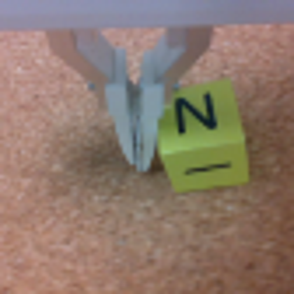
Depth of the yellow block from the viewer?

Roughly 0.158 m.

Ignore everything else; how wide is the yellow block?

Roughly 0.036 m.

